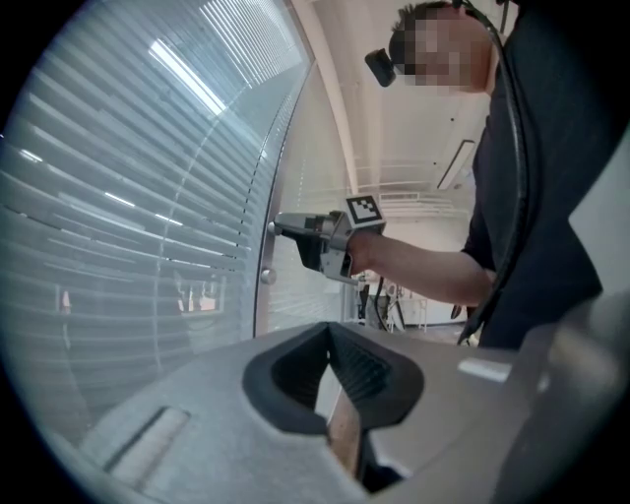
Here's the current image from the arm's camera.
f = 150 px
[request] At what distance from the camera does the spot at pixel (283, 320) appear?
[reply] 32.9 centimeters
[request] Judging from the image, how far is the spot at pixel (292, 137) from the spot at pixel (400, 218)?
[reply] 358.7 centimeters
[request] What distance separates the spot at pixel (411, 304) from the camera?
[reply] 284.6 centimeters
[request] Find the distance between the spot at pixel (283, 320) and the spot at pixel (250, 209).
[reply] 25.8 centimeters
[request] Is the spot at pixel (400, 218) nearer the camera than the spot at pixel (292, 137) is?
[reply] no
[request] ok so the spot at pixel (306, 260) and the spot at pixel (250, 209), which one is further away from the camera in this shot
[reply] the spot at pixel (306, 260)
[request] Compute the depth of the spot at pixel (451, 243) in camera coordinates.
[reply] 275.5 centimeters
